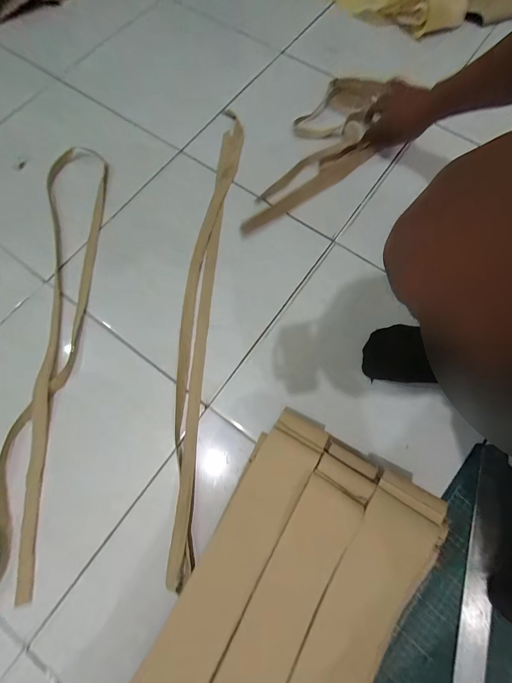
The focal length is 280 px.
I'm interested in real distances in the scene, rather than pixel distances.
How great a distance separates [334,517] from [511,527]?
303 millimetres

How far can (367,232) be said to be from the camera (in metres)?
0.549

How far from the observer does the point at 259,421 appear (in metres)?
0.471

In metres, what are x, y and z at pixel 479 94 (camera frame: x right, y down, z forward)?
(0.306, -0.338, 0.384)

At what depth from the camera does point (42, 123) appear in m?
0.611

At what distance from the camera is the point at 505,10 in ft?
2.565

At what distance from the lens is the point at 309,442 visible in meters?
0.368

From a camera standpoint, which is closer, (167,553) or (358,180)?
(167,553)

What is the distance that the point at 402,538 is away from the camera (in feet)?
1.051

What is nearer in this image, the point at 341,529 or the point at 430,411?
the point at 341,529

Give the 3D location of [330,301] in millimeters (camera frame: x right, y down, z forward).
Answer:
(141, -75, 529)

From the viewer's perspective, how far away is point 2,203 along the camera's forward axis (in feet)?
2.283

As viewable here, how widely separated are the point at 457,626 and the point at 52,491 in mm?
621

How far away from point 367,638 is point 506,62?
70.3 cm

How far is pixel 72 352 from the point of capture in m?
0.493

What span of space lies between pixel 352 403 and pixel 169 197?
0.536m

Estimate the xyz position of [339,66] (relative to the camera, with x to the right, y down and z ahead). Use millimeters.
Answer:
(216, -713, 728)

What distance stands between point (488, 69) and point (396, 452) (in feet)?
1.797

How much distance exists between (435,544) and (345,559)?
3.97 inches

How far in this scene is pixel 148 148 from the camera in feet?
2.271

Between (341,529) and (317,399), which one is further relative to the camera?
(317,399)

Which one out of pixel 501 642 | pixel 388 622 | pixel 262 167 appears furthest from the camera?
pixel 262 167

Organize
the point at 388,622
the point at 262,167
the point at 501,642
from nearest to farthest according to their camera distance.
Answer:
1. the point at 388,622
2. the point at 501,642
3. the point at 262,167
